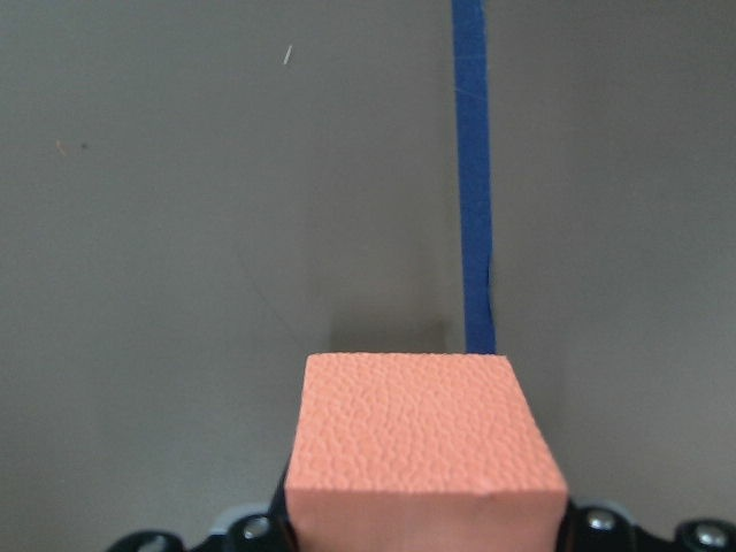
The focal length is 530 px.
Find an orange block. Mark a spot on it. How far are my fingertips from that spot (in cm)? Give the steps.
Where the fingertips would meet: at (410, 470), depth ≈ 16.0 cm
Orange block: at (422, 454), depth ≈ 11.5 cm
Forward = object depth − fingertip depth = 11.5 − 16.0 = -4.5 cm
Right of the fingertips ≈ -0.1 cm
Down from the fingertips ≈ -2.0 cm
Total distance = √(forward² + right² + down²) = √((-4.5)² + (-0.1)² + (-2.0)²) = 4.9 cm
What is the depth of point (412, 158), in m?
0.17
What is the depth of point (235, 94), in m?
0.16
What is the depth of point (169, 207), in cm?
17.0
